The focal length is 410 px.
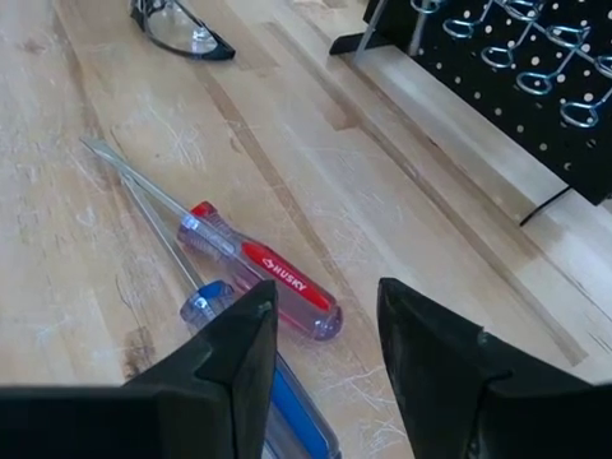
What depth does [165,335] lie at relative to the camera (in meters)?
0.219

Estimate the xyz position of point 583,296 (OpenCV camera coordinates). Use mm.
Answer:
(207, 50, 314)

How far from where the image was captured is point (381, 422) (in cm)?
22.0

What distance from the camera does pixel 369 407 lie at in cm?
22.3

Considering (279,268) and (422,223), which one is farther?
(422,223)

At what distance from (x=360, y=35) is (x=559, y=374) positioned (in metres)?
0.454

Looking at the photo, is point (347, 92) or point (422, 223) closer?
point (422, 223)

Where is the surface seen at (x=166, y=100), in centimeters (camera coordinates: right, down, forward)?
(-11.6, -10.7, 33.6)

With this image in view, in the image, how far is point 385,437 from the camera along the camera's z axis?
21.6 cm

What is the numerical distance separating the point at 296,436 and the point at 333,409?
0.093 ft

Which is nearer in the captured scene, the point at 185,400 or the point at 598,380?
the point at 185,400

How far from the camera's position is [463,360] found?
6.7cm

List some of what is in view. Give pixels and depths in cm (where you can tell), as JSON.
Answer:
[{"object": "red screwdriver", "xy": [256, 270], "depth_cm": 23.0}, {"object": "peg board", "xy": [599, 88], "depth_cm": 31.1}, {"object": "safety glasses", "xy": [181, 31]}, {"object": "blue screwdriver", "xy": [296, 406], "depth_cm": 19.9}]

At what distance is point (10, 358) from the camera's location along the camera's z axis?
194 mm

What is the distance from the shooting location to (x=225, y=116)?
341 mm

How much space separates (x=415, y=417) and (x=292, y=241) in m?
0.198

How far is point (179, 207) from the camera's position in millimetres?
271

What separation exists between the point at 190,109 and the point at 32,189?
13.6 centimetres
